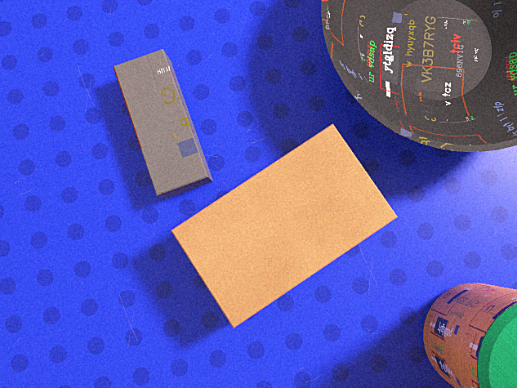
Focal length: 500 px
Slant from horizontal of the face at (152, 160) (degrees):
0
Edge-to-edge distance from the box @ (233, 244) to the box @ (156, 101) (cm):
2.0
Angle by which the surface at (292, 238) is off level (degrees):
0
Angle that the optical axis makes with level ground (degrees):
83
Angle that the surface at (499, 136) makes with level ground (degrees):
62
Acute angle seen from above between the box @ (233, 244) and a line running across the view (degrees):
33
